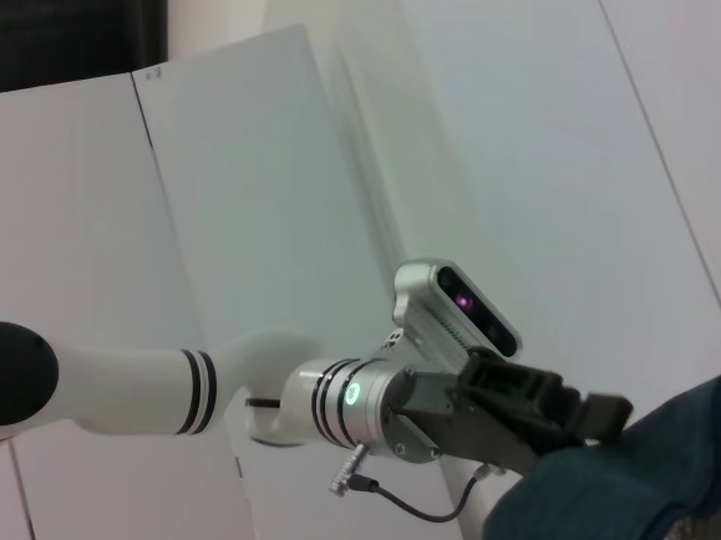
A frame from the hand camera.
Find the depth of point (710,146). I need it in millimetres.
623 millimetres
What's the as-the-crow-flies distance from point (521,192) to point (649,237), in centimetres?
21.1 centimetres
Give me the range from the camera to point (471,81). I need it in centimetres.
94.4 centimetres
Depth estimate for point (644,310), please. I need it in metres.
0.748 metres
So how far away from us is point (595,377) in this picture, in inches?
33.5 inches
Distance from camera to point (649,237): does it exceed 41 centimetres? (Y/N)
Y
